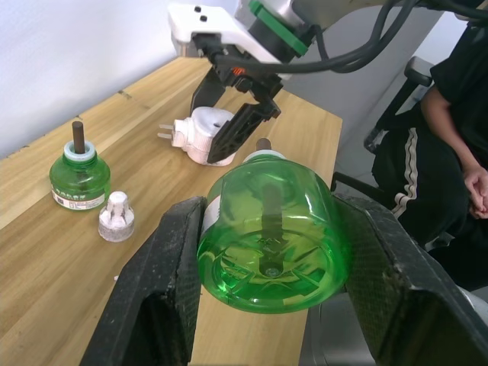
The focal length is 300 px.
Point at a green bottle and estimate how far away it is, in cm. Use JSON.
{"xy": [273, 251], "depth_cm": 7.9}
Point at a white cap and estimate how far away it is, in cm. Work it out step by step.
Pixel: (116, 217)
Opposite edges: (99, 216), (133, 216)
Apparent size = 133 - 99 = 34 px
Actual size: about 2.6 cm
Depth = focal length * actual size / apparent size = 300 * 2.6 / 34 = 22.9 cm
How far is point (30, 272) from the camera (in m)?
0.212
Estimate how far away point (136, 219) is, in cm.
26.5
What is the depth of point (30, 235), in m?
0.230
